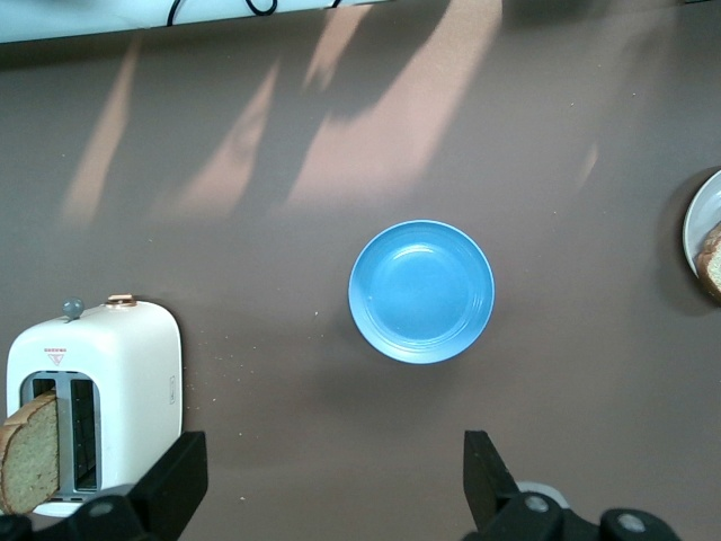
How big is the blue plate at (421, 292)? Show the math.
Physical span ≈ 19.8 cm
Edge pixels: (349, 291), (493, 291)
Span in pixels = 493 - 349 = 144 px
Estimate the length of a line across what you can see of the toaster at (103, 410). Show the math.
Physical span ≈ 20.6 cm
Edge pixels: (75, 311), (125, 484)
Span in pixels = √((125 - 75)² + (484 - 311)²) = 180 px
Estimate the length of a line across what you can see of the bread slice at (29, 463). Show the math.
Physical span ≈ 10.9 cm
Edge pixels: (29, 402), (29, 511)
Span in pixels = 511 - 402 = 109 px
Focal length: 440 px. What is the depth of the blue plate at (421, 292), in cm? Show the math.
Distance = focal length × physical span / span in pixels = 440 × 19.8 / 144 = 60.5 cm
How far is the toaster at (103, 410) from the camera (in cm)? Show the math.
Distance = focal length × physical span / span in pixels = 440 × 20.6 / 180 = 50.4 cm
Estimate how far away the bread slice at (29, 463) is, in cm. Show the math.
Distance = focal length × physical span / span in pixels = 440 × 10.9 / 109 = 44.0 cm
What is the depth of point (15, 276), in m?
0.63
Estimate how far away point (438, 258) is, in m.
0.61
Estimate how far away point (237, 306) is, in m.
0.63
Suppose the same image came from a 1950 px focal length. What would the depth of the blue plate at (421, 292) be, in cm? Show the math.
Distance = focal length × physical span / span in pixels = 1950 × 19.8 / 144 = 268.1 cm
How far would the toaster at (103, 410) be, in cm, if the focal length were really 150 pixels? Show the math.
Distance = focal length × physical span / span in pixels = 150 × 20.6 / 180 = 17.2 cm
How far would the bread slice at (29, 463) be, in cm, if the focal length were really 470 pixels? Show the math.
Distance = focal length × physical span / span in pixels = 470 × 10.9 / 109 = 47.0 cm
